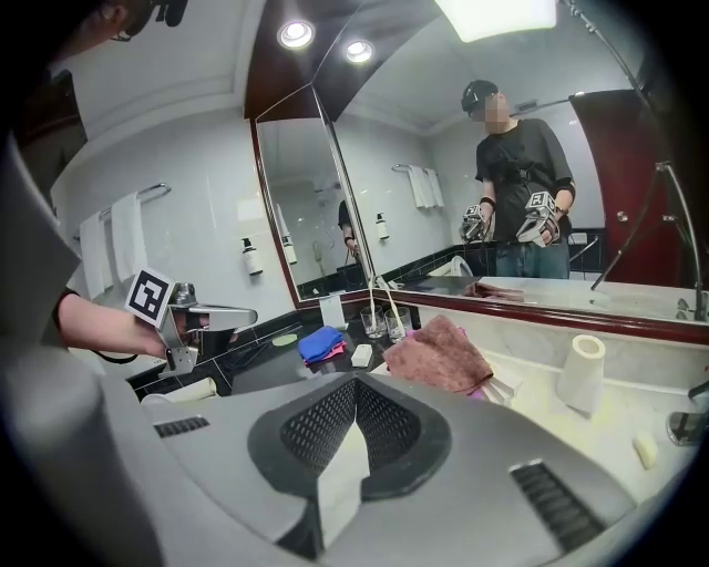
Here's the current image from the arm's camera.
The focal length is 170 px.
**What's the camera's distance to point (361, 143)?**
37.8 in

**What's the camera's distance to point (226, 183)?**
22.9 in

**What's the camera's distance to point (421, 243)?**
51.8 in

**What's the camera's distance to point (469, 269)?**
52.6 in

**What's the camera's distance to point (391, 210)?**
43.9 in

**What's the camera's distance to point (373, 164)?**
40.2 in

